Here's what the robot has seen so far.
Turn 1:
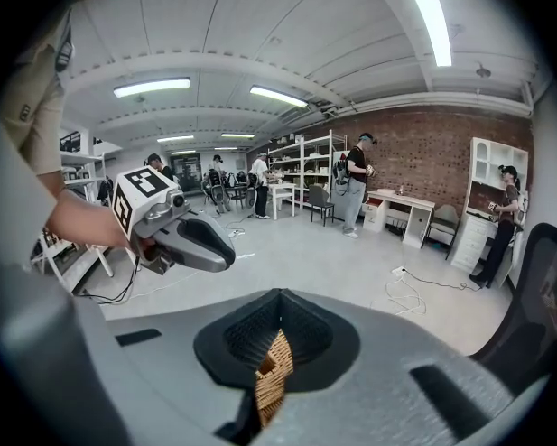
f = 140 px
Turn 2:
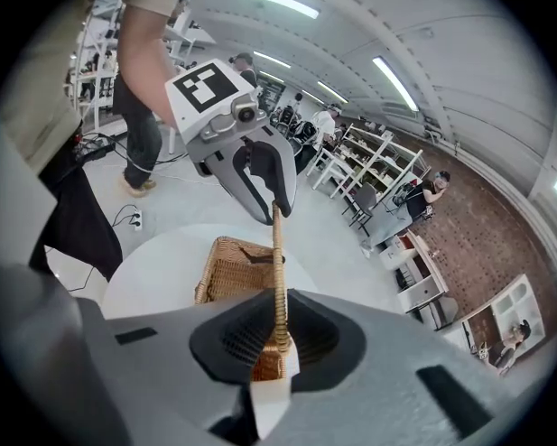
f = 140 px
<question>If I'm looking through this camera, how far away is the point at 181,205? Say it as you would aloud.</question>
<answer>one hundred twelve centimetres</answer>
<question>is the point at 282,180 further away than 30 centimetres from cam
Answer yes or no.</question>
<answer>no</answer>
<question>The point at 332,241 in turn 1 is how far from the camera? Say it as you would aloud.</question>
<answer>two hundred thirteen centimetres</answer>
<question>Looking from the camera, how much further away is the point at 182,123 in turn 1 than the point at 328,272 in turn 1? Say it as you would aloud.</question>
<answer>one hundred seventy-five centimetres</answer>
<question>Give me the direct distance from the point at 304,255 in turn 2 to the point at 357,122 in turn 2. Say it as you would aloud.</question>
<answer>five hundred four centimetres</answer>
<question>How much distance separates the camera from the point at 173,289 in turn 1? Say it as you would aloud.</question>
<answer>one hundred eighteen centimetres</answer>
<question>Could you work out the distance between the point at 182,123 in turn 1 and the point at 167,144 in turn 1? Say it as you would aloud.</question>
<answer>two hundred twenty-one centimetres</answer>
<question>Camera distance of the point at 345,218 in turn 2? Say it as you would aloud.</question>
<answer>two hundred sixty-six centimetres</answer>
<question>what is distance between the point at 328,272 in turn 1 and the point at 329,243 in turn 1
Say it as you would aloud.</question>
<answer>seventy-one centimetres</answer>
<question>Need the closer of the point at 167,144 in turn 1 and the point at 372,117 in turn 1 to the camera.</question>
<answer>the point at 372,117 in turn 1</answer>
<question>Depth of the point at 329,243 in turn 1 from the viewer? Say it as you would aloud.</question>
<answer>two hundred nine centimetres</answer>
